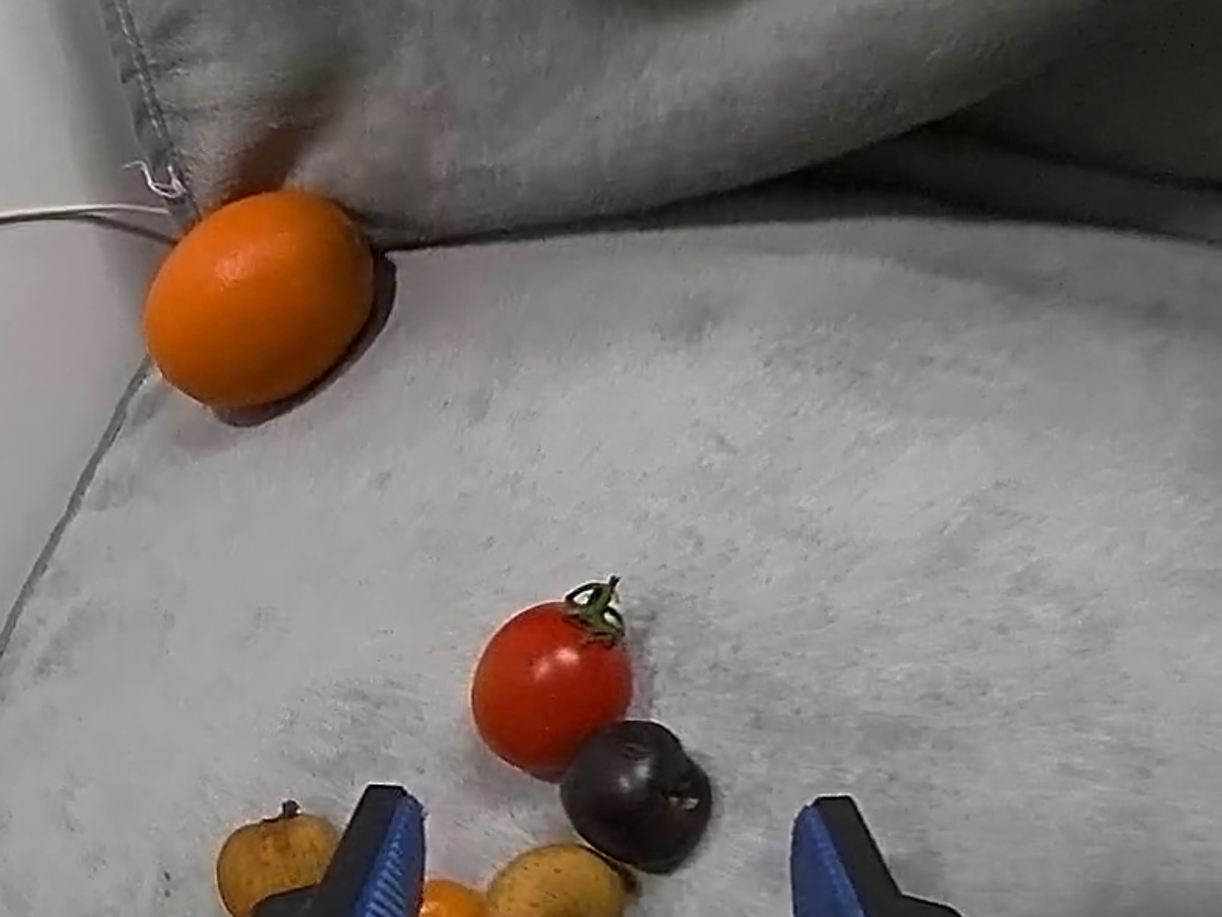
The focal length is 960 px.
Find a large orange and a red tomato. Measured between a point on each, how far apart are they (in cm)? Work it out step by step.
Large orange: at (264, 295), depth ≈ 26.2 cm
Red tomato: at (550, 682), depth ≈ 17.7 cm
Difference across the image ≈ 13.5 cm
Depth difference = 26.2 - 17.7 = 8.5 cm
Straight-line distance = √(difference across the image² + depth difference²) = √(13.5² + 8.5²) = 16.0 cm
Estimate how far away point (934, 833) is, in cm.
15.4
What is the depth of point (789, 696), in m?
0.179
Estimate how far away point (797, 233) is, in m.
0.227
